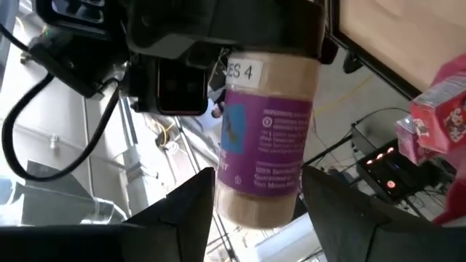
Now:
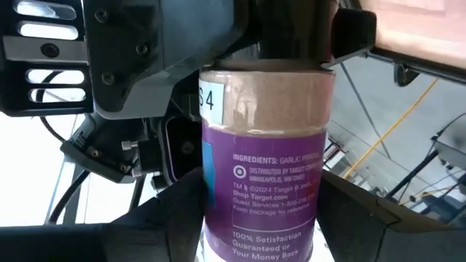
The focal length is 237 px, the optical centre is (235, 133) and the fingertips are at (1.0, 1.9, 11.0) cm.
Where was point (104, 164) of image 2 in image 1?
[77, 76]
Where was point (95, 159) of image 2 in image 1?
[68, 70]
